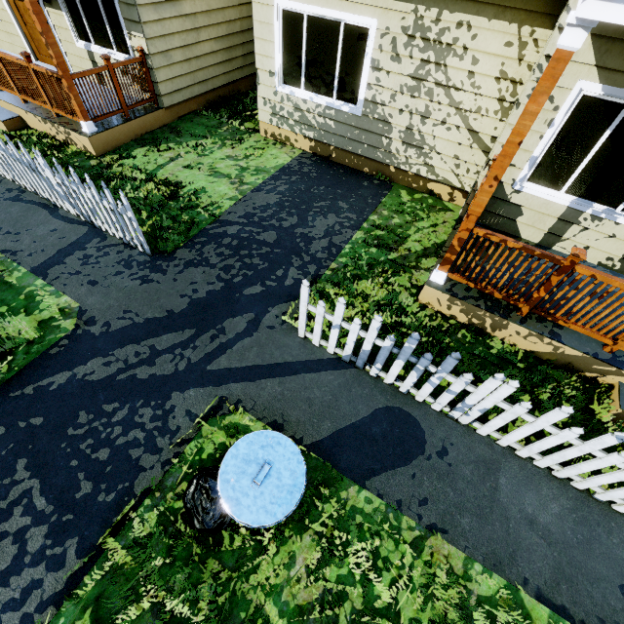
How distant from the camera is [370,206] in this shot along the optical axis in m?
6.11

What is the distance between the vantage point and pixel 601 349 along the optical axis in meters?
3.92

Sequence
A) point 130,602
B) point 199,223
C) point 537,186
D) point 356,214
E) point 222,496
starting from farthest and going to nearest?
point 356,214, point 199,223, point 537,186, point 130,602, point 222,496

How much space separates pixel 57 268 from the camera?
15.5 feet

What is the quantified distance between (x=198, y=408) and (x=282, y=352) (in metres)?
1.20

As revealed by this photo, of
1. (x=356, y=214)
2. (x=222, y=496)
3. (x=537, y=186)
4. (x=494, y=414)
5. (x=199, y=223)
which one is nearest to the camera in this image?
(x=222, y=496)

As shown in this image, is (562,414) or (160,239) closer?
(562,414)

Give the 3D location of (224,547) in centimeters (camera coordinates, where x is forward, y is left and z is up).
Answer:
(289, 81, -218)

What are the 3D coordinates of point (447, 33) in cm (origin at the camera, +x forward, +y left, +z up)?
(470, -203, 419)

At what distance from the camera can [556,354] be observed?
4094 millimetres

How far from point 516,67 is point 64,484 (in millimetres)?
7728

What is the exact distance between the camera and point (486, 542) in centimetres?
301

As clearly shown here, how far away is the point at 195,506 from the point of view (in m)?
2.67

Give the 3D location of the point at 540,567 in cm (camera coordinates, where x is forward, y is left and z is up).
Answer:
(294, -215, -241)

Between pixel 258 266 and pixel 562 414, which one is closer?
pixel 562 414

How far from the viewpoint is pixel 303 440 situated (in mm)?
3469

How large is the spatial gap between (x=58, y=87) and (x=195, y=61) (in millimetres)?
3095

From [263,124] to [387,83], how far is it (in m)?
3.10

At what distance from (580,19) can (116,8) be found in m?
8.15

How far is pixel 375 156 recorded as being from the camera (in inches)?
255

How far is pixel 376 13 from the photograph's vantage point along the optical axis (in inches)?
195

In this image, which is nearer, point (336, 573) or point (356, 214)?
point (336, 573)

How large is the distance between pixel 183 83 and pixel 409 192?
6.03 metres
